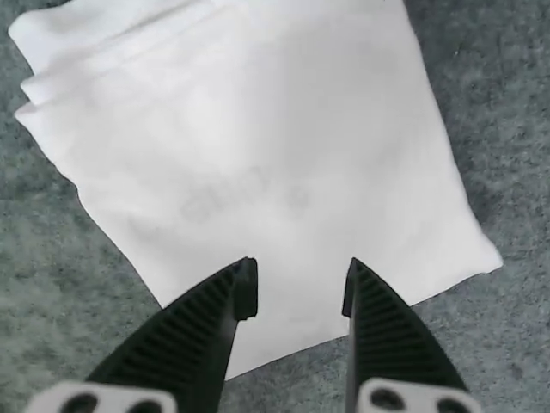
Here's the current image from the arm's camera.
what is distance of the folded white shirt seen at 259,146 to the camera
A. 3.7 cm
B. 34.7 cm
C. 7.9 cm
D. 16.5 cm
D. 16.5 cm
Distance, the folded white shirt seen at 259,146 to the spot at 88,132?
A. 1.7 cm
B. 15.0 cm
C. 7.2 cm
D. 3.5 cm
C. 7.2 cm
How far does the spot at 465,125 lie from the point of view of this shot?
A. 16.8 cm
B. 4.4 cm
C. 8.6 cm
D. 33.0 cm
A. 16.8 cm
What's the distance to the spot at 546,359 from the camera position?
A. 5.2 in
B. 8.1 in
B. 8.1 in
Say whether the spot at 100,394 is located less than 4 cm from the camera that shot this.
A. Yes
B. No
B. No
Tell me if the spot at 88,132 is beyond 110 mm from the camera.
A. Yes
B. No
A. Yes
